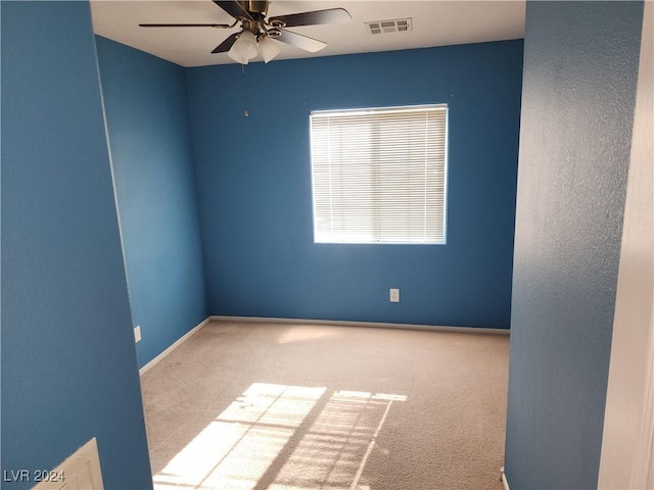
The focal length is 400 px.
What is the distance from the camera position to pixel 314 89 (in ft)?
11.8

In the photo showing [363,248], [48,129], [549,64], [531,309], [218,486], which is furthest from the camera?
[363,248]

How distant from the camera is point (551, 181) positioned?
1.22m

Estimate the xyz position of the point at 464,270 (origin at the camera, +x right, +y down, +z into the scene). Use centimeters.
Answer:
(126, 23, 366)

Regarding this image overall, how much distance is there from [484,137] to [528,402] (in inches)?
96.5

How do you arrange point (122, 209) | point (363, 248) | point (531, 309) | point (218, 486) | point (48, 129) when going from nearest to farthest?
point (48, 129) → point (531, 309) → point (218, 486) → point (122, 209) → point (363, 248)

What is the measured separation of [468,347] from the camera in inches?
136

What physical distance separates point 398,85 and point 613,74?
9.23ft

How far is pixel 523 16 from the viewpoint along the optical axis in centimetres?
265

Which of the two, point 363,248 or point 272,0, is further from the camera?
point 363,248

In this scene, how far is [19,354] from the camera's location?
0.61 meters

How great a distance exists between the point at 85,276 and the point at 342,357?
2813mm

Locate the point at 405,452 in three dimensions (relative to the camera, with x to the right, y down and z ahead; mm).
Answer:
(436, 1161, 2227)

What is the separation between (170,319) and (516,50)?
12.2ft

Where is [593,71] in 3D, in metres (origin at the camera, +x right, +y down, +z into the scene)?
(0.62, -0.40, 0.93)

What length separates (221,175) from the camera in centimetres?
396

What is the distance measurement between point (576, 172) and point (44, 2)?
118cm

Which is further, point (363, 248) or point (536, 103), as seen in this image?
point (363, 248)

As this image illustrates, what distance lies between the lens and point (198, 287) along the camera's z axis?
4.10m

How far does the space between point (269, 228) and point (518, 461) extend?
9.39 ft

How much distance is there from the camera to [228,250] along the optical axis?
13.5ft

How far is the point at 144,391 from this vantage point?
296cm

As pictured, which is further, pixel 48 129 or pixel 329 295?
pixel 329 295
